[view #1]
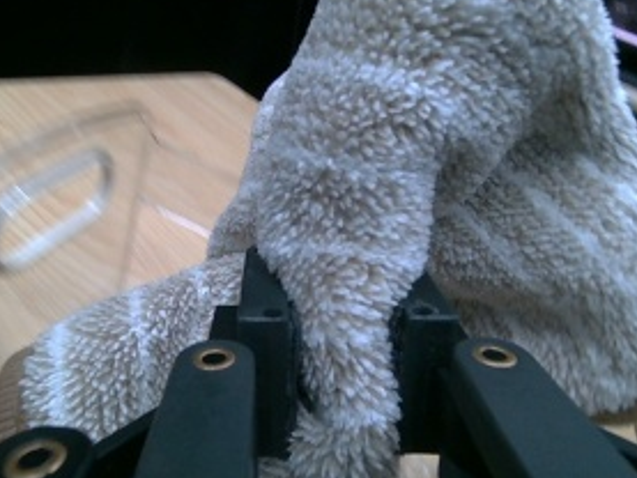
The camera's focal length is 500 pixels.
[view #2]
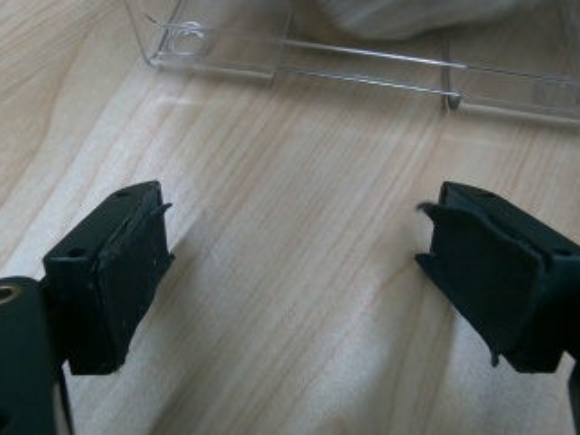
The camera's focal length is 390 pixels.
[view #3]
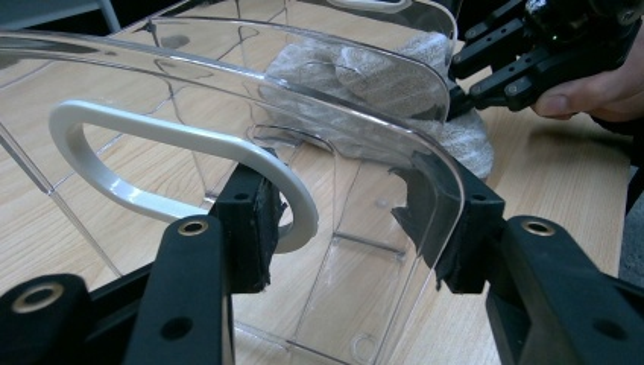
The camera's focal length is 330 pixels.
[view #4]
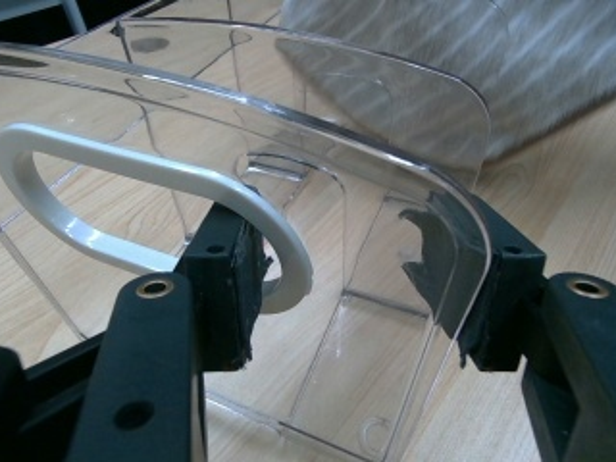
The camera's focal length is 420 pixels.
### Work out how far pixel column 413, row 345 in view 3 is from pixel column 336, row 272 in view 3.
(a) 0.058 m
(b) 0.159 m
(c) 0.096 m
(a) 0.058 m

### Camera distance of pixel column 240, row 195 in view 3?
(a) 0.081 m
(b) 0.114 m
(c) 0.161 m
(a) 0.081 m

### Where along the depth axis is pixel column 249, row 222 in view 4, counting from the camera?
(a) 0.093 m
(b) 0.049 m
(a) 0.093 m

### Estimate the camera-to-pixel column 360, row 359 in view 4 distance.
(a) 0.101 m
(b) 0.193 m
(b) 0.193 m

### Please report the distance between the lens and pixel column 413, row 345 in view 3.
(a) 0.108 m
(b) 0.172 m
(b) 0.172 m

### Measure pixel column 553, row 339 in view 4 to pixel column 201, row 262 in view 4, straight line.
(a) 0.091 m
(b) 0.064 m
(b) 0.064 m

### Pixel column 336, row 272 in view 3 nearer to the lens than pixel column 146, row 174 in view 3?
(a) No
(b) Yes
(b) Yes

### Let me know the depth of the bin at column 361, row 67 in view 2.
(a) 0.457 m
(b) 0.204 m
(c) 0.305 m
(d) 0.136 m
(d) 0.136 m

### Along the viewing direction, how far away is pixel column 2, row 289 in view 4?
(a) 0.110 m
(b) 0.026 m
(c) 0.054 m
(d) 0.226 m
(d) 0.226 m

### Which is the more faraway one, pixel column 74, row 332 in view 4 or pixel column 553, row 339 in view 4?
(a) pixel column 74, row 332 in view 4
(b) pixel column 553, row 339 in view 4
(a) pixel column 74, row 332 in view 4

